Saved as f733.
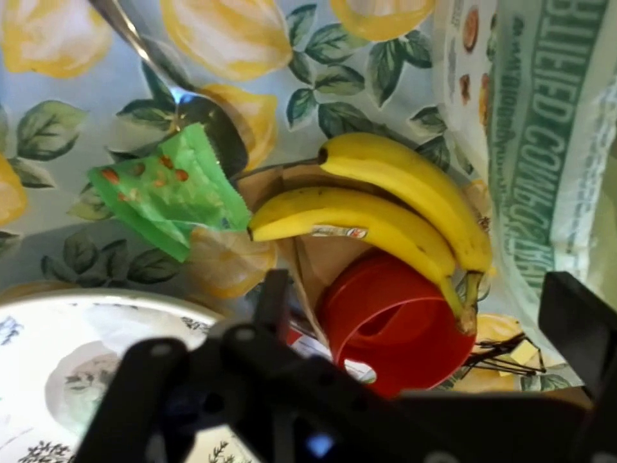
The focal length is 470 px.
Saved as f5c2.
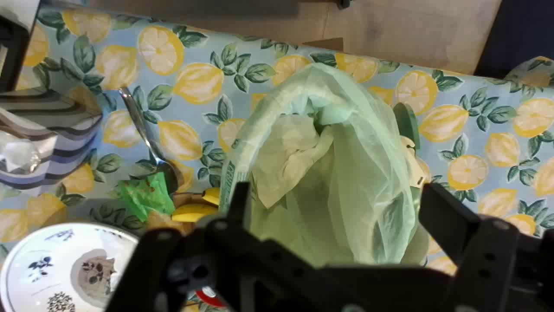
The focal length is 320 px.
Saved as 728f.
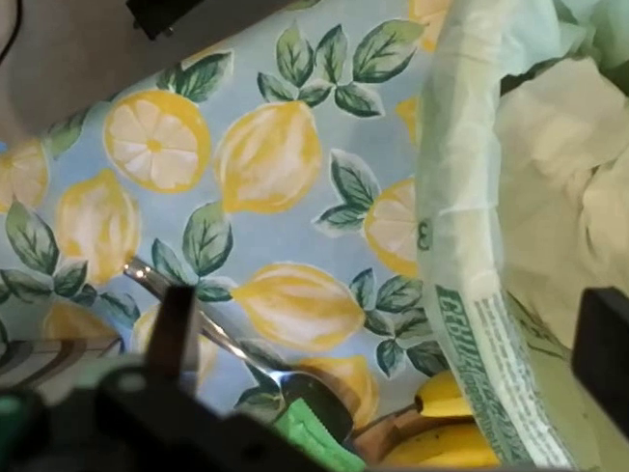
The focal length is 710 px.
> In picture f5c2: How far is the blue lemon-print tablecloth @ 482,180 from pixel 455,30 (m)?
0.949
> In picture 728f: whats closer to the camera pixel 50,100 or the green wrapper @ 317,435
green wrapper @ 317,435
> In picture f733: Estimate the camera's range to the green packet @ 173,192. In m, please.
0.333
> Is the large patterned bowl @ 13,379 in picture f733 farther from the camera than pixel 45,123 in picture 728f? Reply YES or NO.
NO
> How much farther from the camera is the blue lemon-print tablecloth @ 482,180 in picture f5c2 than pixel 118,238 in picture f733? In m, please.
0.244
